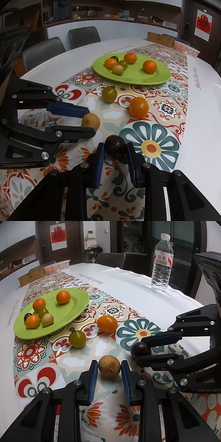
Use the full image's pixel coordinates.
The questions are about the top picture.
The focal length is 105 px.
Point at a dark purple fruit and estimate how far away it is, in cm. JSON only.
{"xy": [115, 146], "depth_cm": 10.8}
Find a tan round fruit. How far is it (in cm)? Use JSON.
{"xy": [90, 121], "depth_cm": 13.0}
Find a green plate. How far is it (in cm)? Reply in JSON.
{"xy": [158, 78], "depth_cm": 22.5}
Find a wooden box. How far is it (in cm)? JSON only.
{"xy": [160, 39], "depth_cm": 69.2}
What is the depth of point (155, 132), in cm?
14.9
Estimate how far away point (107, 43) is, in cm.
54.4
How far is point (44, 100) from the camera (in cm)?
10.9
